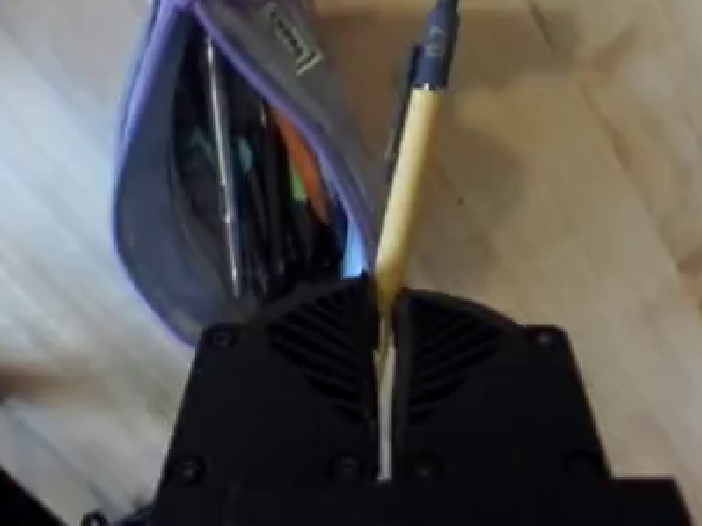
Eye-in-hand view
The Euclidean distance from the surface at <470, 148> to the surface at <637, 465> measures 0.268 metres.
In camera coordinates, the surface at <152, 141> has a depth of 0.304 metres.
Seen from the camera, the surface at <470, 148> lies at a depth of 0.376 metres.
